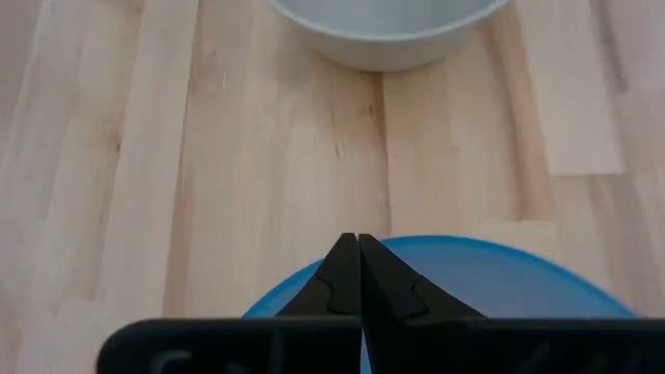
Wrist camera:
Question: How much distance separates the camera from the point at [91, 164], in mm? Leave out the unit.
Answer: 239

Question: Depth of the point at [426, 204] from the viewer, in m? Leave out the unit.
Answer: 0.197

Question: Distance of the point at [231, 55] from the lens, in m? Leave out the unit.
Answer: 0.246

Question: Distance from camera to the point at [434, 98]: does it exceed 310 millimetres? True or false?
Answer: false

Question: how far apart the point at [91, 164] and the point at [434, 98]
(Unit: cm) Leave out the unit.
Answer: 24.2

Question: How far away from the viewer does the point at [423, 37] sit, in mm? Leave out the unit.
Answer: 160

